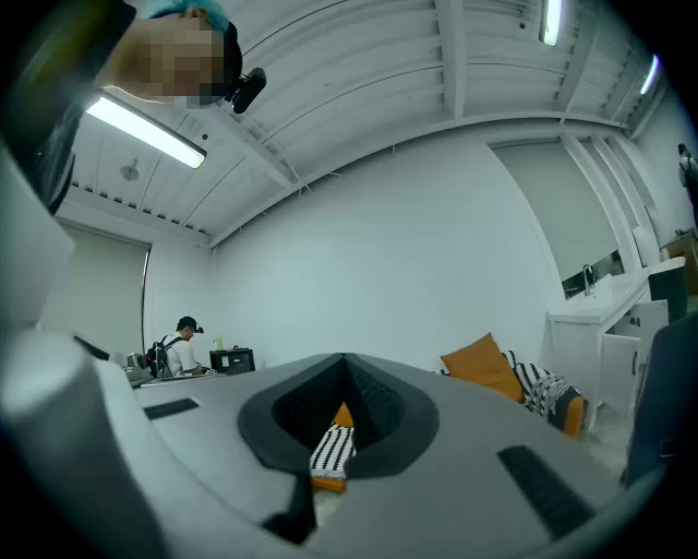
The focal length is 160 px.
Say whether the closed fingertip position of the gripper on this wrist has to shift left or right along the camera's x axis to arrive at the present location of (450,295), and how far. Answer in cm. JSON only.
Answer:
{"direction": "right", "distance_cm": 78.2}

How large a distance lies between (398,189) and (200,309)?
3.142 m

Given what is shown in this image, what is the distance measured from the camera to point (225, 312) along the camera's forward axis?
2.166 meters

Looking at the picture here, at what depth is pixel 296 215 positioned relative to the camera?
6.130 feet

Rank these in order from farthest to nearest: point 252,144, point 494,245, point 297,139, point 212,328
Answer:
point 212,328 → point 297,139 → point 252,144 → point 494,245

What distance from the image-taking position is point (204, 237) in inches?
92.32

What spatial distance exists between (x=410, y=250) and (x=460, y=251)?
0.396 meters

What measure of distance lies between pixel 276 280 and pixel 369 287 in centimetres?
108.9

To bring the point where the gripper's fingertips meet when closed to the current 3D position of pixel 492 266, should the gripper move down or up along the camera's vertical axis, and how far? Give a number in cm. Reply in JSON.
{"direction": "up", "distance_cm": 12.0}

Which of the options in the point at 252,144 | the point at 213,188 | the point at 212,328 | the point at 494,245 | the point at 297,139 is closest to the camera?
the point at 494,245

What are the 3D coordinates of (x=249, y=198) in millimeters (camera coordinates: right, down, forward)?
(-1327, -1058, 1942)

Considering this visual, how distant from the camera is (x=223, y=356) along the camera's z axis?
140.0cm

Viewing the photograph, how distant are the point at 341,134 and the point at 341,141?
0.077 meters

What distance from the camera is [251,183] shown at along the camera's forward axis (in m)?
1.734

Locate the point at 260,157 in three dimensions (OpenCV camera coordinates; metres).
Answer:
(-0.825, -1.126, 1.273)

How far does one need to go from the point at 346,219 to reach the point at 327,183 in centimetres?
59.0

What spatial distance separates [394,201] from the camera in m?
1.410

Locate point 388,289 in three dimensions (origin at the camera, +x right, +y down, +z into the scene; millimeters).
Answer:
(339, 113, 1302)

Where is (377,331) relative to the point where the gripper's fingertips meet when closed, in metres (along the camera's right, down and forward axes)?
(0.258, 0.394, 1.171)

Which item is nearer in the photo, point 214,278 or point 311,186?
point 311,186

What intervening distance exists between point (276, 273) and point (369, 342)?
4.165 ft

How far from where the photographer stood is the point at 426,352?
43.36 inches

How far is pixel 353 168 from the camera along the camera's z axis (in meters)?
1.660

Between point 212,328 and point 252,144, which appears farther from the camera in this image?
point 212,328

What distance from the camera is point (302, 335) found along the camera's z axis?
1547 mm

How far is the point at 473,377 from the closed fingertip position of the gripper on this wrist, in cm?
119.8

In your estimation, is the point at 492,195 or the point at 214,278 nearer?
the point at 492,195
